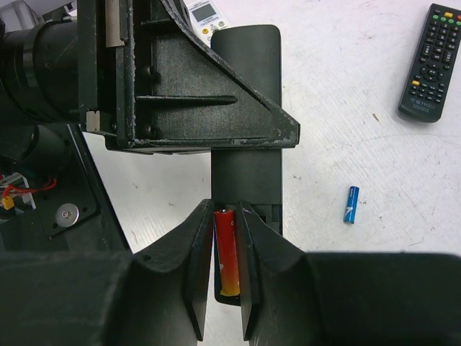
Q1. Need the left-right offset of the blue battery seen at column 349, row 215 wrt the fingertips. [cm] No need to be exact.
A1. right 14 cm

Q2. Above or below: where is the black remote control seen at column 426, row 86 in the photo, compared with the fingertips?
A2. above

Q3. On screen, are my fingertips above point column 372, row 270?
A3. yes

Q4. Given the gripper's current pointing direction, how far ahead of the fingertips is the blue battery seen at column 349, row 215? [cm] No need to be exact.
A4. roughly 9 cm

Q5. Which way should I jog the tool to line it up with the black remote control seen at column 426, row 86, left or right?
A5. right

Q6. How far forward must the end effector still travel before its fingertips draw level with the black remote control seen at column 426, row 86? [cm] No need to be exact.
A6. roughly 22 cm

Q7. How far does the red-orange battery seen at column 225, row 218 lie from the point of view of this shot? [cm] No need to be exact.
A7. roughly 14 cm

